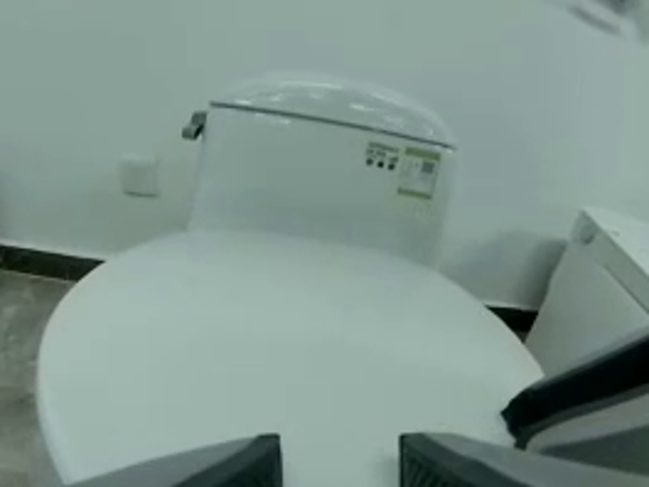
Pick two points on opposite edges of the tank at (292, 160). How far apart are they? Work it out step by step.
True size ~ 36.6 cm
Opposite edges: (201, 146), (451, 185)
Apparent size = sqrt((451 - 201)**2 + (185 - 146)**2) = 253 px
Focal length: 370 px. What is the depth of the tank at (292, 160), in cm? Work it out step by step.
Depth = focal length * true size / apparent size = 370 * 36.6 / 253 = 53.5 cm
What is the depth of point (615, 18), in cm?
68.8
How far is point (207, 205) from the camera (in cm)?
52.2
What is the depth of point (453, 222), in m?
0.95
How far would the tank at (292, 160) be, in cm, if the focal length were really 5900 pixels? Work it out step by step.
Depth = focal length * true size / apparent size = 5900 * 36.6 / 253 = 853.5 cm
